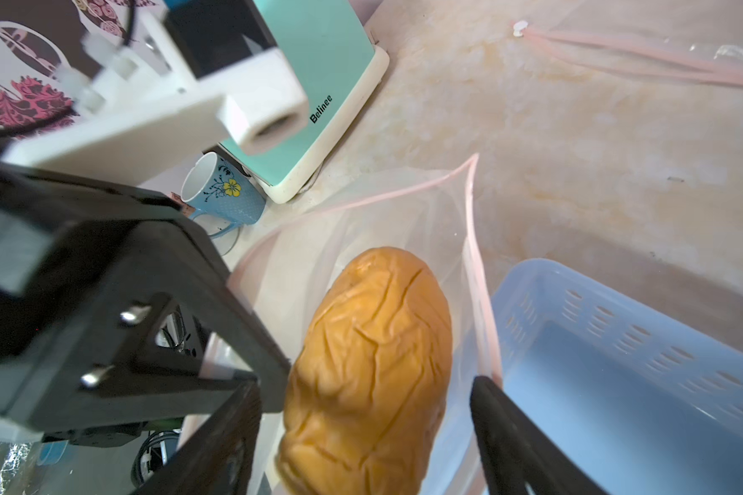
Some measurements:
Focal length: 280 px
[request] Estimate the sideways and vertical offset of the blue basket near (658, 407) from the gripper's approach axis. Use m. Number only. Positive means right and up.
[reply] +0.17, -0.07
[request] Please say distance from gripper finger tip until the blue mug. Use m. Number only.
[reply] 0.39
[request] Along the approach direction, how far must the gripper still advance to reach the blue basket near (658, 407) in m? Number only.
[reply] 0.05
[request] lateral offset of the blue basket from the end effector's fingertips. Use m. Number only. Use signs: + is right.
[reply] +0.17
